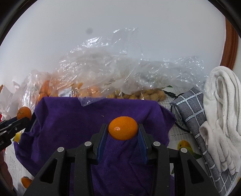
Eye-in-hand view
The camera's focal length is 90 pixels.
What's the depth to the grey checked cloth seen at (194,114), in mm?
Around 159 mm.
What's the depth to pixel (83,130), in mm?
Around 178 mm.
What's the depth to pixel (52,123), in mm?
Around 186 mm.
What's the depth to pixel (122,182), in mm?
Around 108 mm.
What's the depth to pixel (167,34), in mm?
Around 194 mm.
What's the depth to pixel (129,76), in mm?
Around 183 mm.
